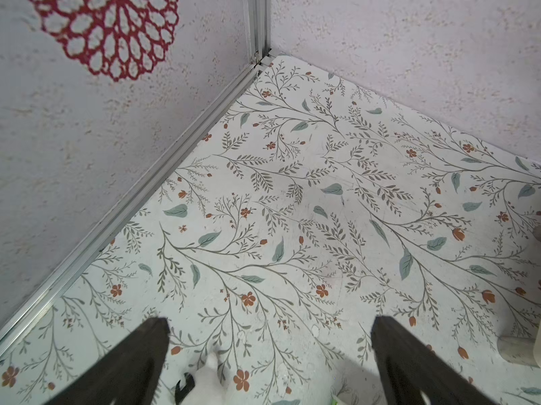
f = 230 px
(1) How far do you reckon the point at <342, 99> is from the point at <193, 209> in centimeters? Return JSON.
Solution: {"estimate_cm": 30.4}
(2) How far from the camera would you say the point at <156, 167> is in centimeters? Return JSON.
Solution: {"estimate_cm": 39.6}
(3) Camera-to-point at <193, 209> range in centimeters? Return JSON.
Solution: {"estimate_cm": 31.8}
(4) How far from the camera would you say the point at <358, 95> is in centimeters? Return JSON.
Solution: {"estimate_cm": 39.7}
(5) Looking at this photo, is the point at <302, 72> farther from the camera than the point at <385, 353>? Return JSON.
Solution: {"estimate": true}
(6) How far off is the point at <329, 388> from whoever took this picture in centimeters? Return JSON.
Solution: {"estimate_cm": 23.7}
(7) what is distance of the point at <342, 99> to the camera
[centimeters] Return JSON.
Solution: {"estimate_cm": 39.4}
